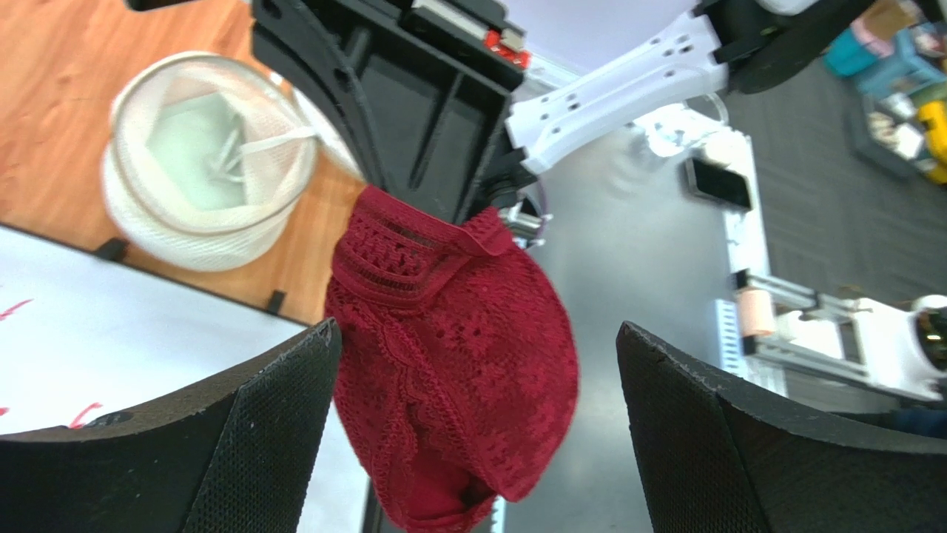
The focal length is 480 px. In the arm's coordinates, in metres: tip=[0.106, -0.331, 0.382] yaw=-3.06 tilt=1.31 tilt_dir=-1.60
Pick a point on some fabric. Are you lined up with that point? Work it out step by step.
Fabric: at (459, 383)
Going straight down, the gripper lands at: (458, 345)
Error right in the picture ≈ 0.004 m
Error up in the picture ≈ -0.011 m
Picture right, in the arm's axes = (cos(yaw), sin(yaw)) = (cos(-3.06), sin(-3.06)) = (-0.997, -0.082)
Picture up, in the arm's axes = (-sin(yaw), cos(yaw)) = (0.082, -0.997)
Move = error right * picture right + error up * picture up = 0.004 * (-0.997, -0.082) + (-0.011) * (0.082, -0.997) = (-0.005, 0.011) m
Target = tip + move = (0.106, -0.331) + (-0.005, 0.011) = (0.101, -0.320) m
Distance to move = sqrt((-0.005)^2 + 0.011^2) = 0.012 m
Lined up (within 0.02 m)? 0.012 < 0.02, so yes
